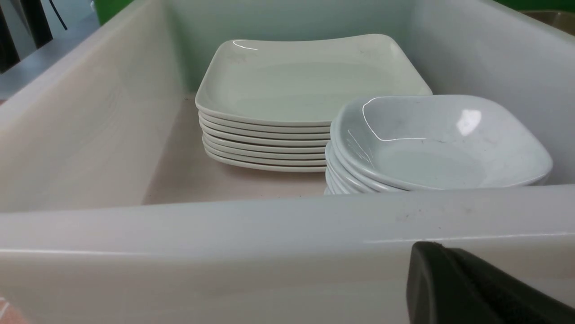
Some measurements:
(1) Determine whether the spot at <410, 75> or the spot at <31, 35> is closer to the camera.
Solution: The spot at <410, 75>
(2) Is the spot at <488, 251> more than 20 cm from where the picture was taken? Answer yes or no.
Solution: No
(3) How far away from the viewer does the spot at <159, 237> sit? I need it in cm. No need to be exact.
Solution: 14 cm
